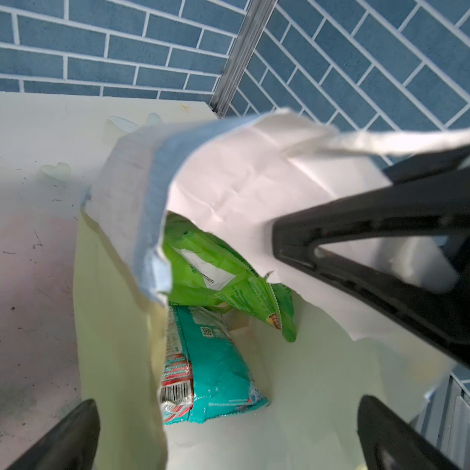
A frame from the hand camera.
Which of the two, the green bag at pixel <215, 278> or the teal packet at pixel <207, 389>, is closer to the fingers of the gripper?
The green bag.
